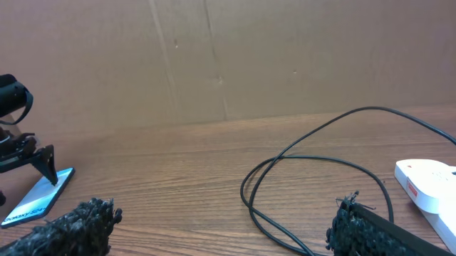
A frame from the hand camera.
Question: From where this photo was taken, how far away is the white adapter?
A) 53 cm
B) 28 cm
Answer: B

Question: hmm, the white adapter... left of my hand or right?
A) right
B) left
Answer: A

